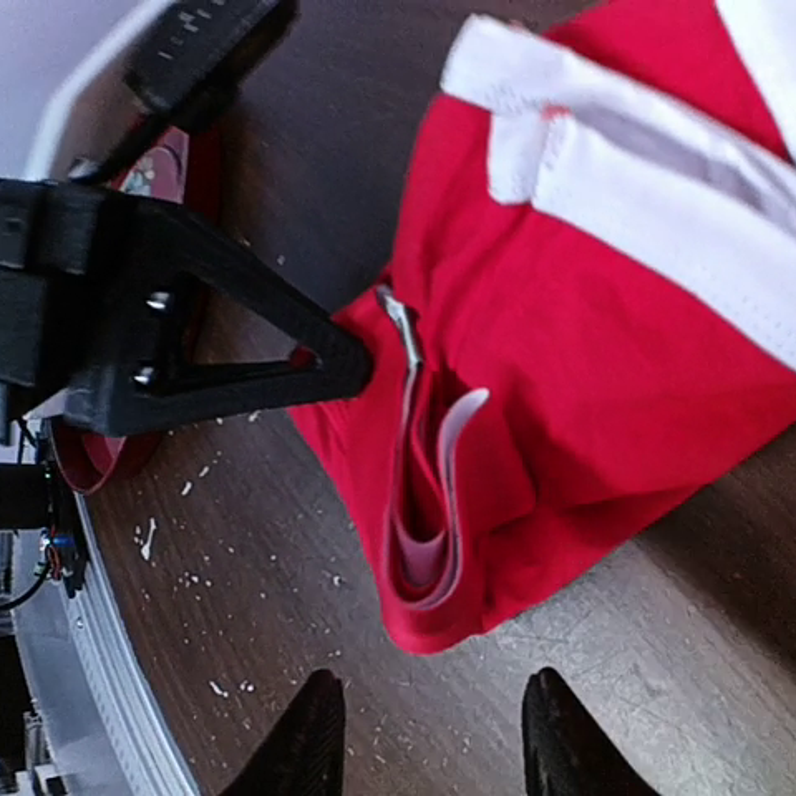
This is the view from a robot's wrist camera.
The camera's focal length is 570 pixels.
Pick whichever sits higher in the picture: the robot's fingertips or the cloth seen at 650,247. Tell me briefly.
The cloth seen at 650,247 is higher in the picture.
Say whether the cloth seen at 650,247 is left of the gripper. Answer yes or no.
No.
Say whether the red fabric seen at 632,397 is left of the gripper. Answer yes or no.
No.
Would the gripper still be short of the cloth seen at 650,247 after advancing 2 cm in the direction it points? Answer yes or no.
Yes.
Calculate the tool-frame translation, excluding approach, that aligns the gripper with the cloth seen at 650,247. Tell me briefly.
Go 4.7 cm to the right and 7.1 cm up.
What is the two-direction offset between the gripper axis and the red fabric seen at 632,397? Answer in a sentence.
Move the gripper 4.3 cm to the right and 4.1 cm up.
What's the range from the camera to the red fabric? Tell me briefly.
It's 11.4 cm away.
